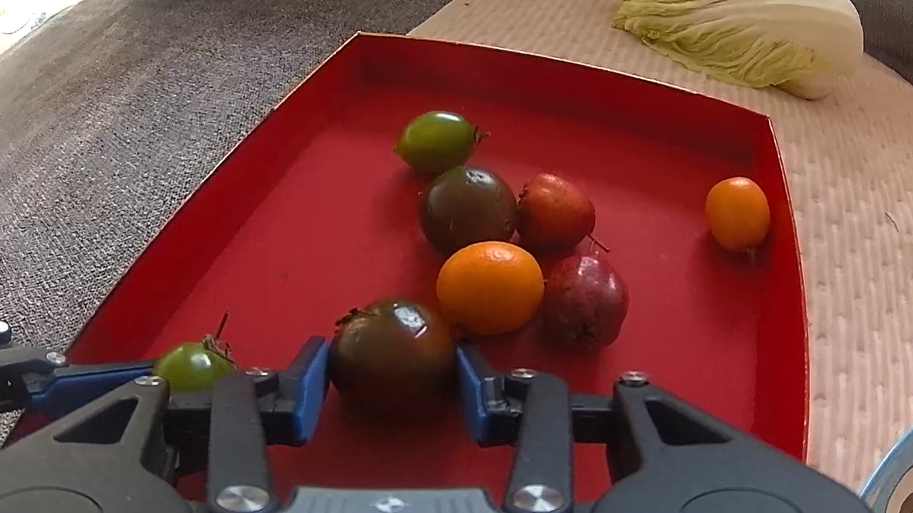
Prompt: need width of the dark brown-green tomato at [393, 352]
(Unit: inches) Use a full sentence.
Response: Side to side, the width of the dark brown-green tomato at [393, 352] is about 1.3 inches.

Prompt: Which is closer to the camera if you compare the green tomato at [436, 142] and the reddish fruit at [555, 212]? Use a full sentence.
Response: Comparing the green tomato at [436, 142] with the reddish fruit at [555, 212], the nearer to the camera is the reddish fruit.

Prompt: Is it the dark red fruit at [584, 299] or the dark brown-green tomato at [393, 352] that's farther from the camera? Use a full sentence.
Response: Comparing the dark brown-green tomato at [393, 352] and the dark red fruit at [584, 299], the more distant object is the dark red fruit.

